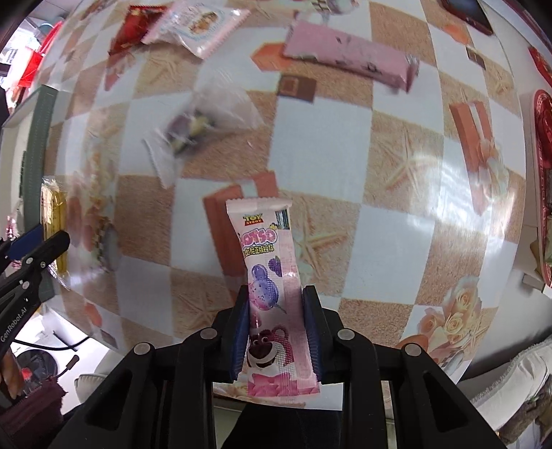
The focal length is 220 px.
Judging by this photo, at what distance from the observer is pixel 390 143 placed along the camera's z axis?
0.145 m

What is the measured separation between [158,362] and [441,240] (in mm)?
204

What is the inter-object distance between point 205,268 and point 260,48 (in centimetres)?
19.2

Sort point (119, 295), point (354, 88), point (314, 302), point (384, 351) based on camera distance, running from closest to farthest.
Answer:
point (384, 351)
point (314, 302)
point (354, 88)
point (119, 295)

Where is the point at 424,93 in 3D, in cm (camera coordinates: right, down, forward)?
(12.7, -11.5, 13.5)

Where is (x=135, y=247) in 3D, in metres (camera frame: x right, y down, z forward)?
(-0.131, 0.020, 0.178)

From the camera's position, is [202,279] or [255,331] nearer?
[255,331]

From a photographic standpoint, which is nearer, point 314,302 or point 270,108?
point 314,302

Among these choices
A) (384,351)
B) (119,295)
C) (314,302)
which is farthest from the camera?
(119,295)

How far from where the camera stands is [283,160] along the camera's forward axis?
15.6cm

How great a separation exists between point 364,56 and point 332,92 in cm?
4.6

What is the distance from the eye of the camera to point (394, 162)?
0.146 metres

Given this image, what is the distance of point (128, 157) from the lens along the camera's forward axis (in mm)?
168

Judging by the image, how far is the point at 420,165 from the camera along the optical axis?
0.472 feet

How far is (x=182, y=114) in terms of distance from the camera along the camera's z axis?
0.159 meters

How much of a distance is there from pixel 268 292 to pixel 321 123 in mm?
121

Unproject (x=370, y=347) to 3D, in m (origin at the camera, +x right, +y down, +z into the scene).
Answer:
(0.033, 0.043, 0.065)

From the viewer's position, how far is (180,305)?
0.179m

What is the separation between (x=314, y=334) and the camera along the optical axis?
8.0 centimetres

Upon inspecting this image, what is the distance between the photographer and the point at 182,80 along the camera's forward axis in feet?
0.509

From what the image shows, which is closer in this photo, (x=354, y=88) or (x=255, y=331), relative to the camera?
(x=255, y=331)

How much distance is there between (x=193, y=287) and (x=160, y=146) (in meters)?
0.124

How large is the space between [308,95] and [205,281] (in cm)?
16.8
